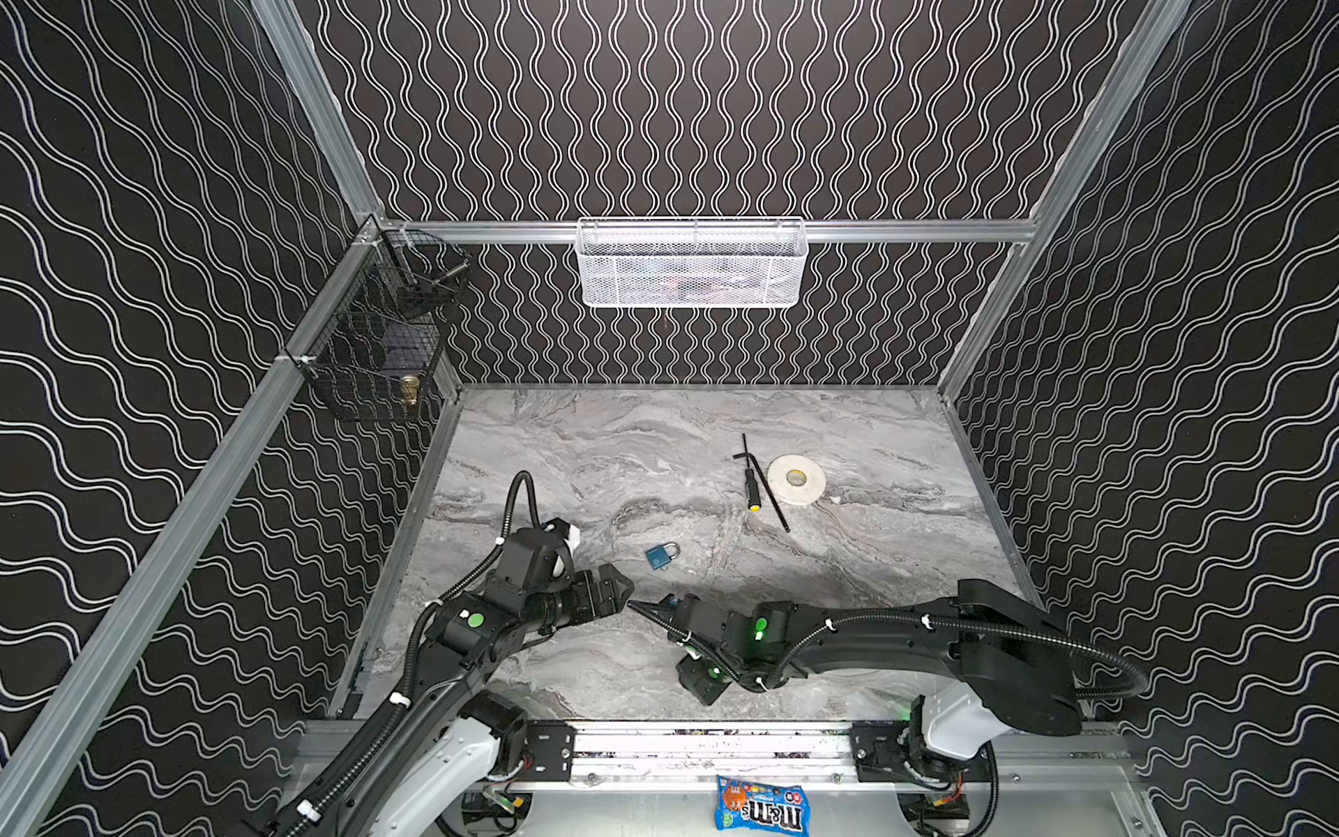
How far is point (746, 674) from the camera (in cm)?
60.3
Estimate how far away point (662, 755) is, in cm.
77.0
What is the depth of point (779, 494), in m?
1.028
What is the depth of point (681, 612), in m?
0.662
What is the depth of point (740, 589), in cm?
91.8
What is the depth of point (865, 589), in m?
0.921
